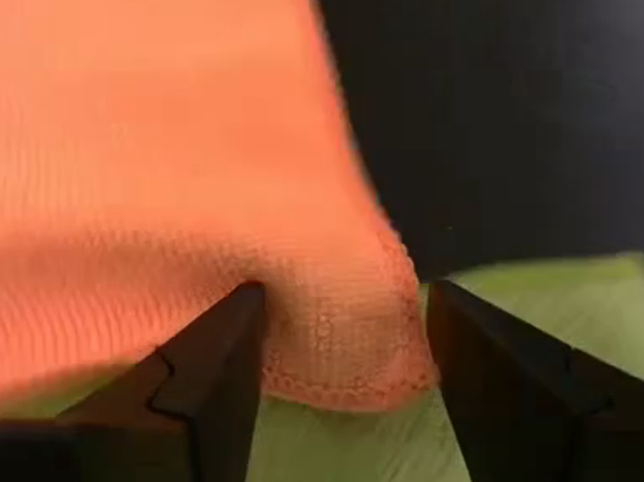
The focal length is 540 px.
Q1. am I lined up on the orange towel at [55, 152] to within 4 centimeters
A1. no

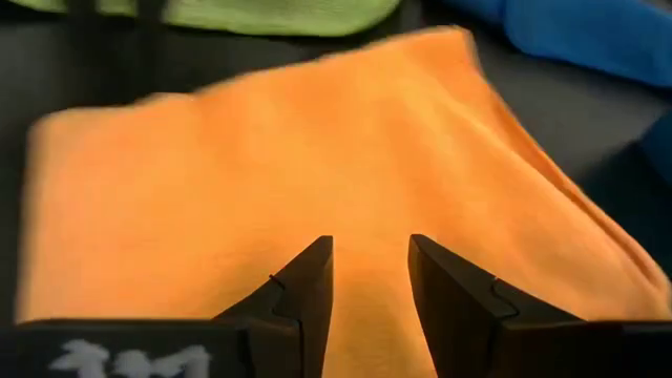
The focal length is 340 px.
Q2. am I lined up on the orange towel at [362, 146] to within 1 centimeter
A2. no

